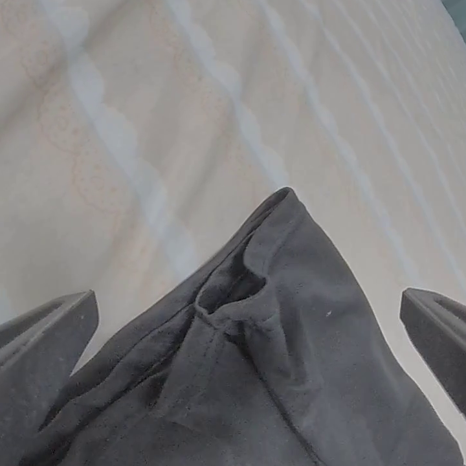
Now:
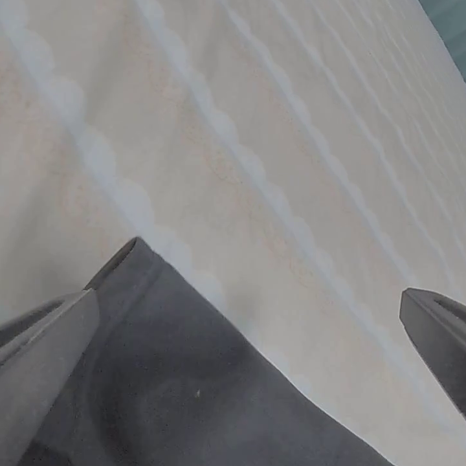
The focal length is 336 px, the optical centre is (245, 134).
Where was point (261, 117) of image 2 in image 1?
[351, 116]
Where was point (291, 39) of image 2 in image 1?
[366, 57]
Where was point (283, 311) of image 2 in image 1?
[370, 273]
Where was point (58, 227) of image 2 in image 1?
[225, 175]
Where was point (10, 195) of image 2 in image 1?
[193, 144]
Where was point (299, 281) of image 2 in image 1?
[381, 251]
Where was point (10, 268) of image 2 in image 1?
[193, 201]
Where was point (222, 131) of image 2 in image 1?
[326, 122]
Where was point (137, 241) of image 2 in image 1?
[286, 191]
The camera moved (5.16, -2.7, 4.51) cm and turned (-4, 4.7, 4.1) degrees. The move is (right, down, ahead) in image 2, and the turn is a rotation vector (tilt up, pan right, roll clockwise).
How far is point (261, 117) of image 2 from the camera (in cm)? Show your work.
Same point in image 1: (351, 116)
Lens distortion: small
Without the rotation = (351, 116) rotated by (4, -4.7, -4.1) degrees = (320, 87)
Shift in x = 320 − 261 = 59 px
Pixels from centre = 320 − 245 = 75 px
Depth = (focal length × move right − pixels from centre × move ahead) ÷ shift = (336 × 5.16 − 75 × 4.51) ÷ 59 = (1733.76 − 338.25) ÷ 59 = 1395.51 ÷ 59 = 23.7 cm
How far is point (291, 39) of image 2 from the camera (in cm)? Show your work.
Same point in image 1: (366, 57)
Lens distortion: too large to triangulate
Estimated depth ≈ 29.7 cm
